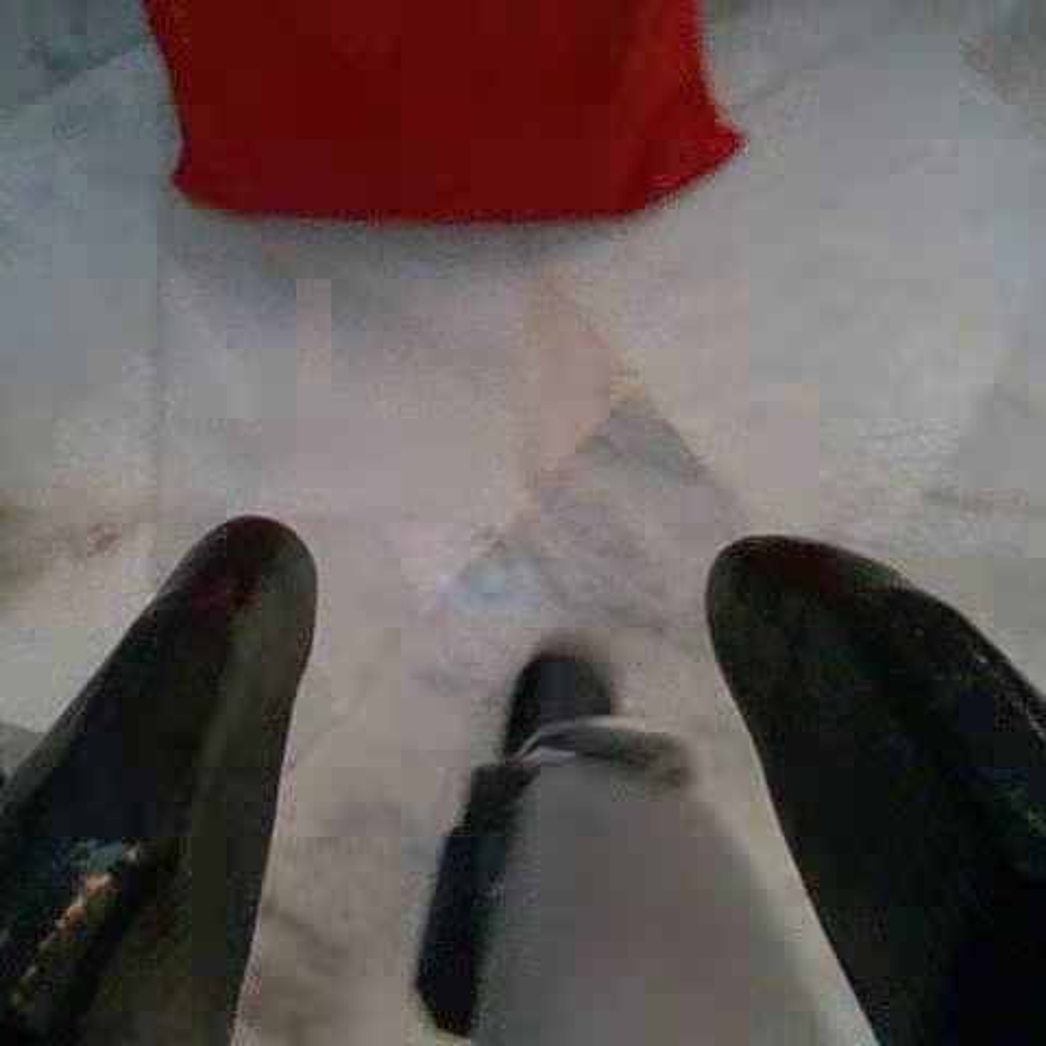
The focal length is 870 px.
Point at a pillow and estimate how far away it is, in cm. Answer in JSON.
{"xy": [434, 96], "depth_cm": 49.6}
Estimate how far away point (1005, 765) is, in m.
0.060
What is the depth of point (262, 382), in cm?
63.6
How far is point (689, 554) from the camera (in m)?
0.592
